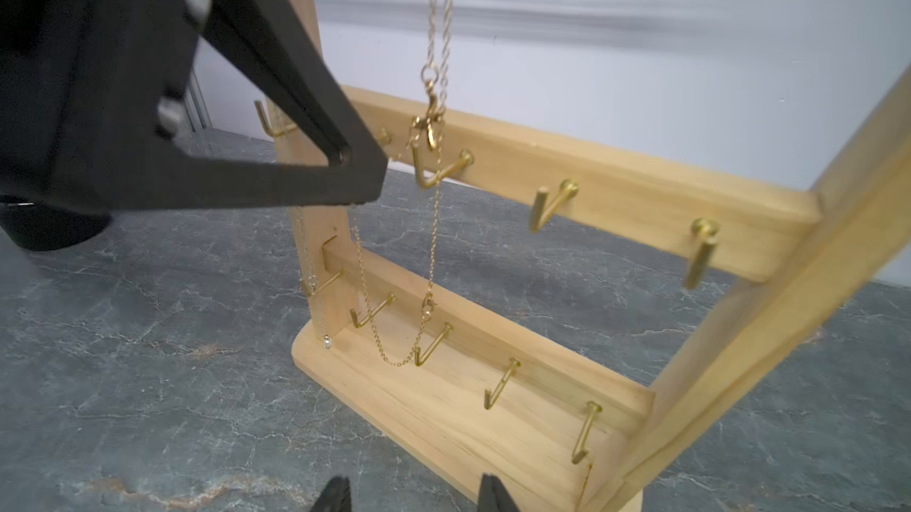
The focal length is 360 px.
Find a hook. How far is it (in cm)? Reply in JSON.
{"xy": [703, 227], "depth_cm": 10.1}
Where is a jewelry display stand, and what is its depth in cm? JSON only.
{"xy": [756, 230], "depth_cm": 9.6}
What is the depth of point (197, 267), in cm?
37.1
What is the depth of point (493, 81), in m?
0.449
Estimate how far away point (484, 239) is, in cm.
41.1
